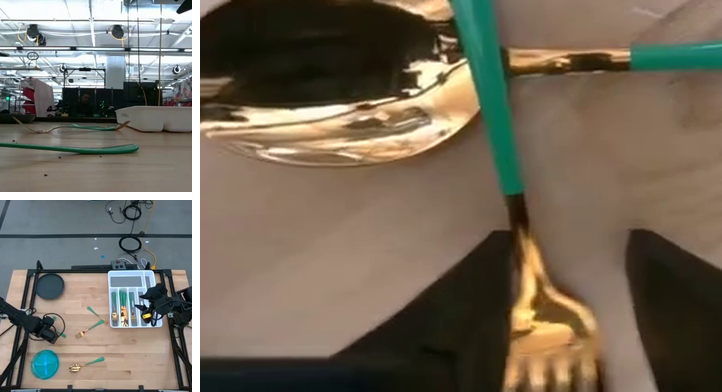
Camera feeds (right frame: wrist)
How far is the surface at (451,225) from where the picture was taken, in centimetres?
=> Somewhere near 10.5 centimetres.
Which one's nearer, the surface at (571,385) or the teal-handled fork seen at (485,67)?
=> Closer: the teal-handled fork seen at (485,67)
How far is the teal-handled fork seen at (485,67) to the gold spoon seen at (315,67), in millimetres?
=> It's about 29 millimetres.
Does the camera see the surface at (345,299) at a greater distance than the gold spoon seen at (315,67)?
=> Yes.
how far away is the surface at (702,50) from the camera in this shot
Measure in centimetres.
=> Maybe 8.2 centimetres.
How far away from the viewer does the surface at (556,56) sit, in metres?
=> Estimated at 0.085 metres.
